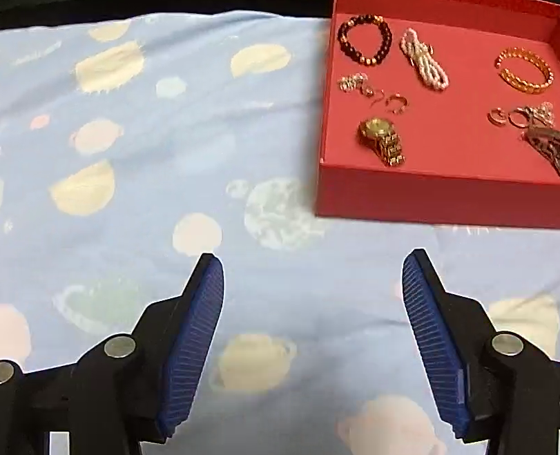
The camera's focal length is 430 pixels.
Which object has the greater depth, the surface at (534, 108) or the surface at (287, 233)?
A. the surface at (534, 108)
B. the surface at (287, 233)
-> A. the surface at (534, 108)
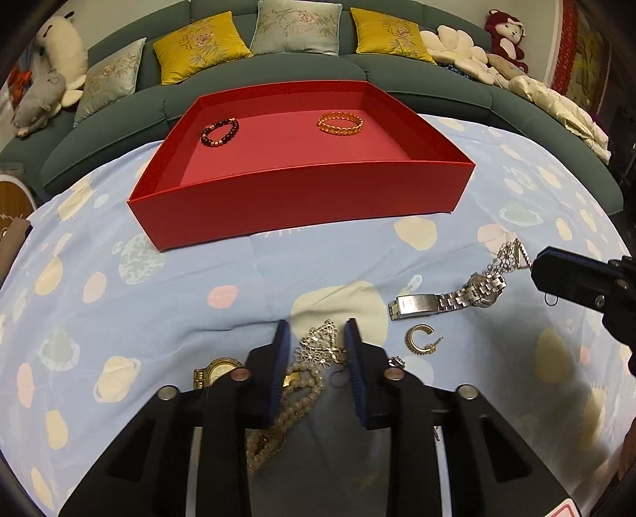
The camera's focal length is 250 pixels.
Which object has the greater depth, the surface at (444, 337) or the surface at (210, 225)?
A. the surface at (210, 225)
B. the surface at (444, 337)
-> A. the surface at (210, 225)
